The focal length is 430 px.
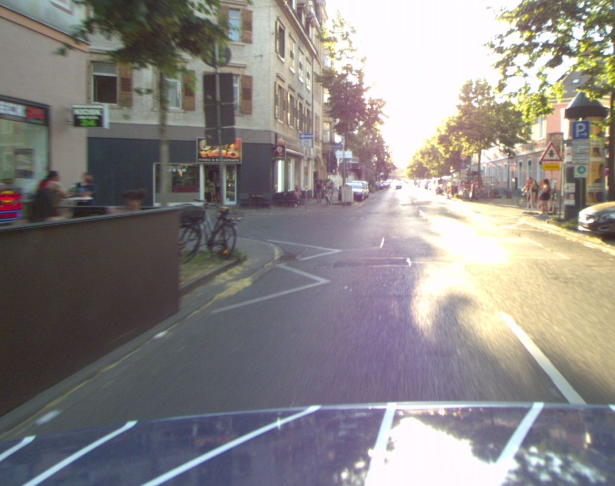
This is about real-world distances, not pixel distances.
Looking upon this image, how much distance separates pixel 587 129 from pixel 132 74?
12.5m

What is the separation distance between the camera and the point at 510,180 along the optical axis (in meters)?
43.6

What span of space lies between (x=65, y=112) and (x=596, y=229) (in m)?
12.8

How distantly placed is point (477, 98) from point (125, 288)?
36.2m

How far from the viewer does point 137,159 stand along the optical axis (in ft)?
75.9

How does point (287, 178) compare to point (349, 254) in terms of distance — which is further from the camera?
point (287, 178)

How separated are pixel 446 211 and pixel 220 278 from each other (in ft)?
54.1

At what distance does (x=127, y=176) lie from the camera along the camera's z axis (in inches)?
911

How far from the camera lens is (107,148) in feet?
74.6

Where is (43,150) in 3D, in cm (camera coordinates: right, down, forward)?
(-506, -191, 962)

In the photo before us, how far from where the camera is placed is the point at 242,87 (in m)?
23.5

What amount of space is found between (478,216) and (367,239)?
8380 millimetres

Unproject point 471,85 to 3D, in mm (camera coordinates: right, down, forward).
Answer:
(14212, -13539, 34201)

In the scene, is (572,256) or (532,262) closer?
(532,262)

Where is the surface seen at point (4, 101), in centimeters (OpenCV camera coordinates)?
(-523, -258, 867)

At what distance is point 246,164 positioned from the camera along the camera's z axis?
2415 cm

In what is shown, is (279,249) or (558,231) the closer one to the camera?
(279,249)

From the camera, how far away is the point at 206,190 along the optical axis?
91.1 feet

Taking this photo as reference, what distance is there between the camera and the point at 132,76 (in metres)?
6.79

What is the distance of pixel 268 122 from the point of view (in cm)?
2406

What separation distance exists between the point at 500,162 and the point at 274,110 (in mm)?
33793

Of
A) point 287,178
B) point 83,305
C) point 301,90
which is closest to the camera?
point 83,305

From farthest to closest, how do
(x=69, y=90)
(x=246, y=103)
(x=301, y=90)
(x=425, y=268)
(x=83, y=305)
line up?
(x=301, y=90) → (x=246, y=103) → (x=69, y=90) → (x=425, y=268) → (x=83, y=305)
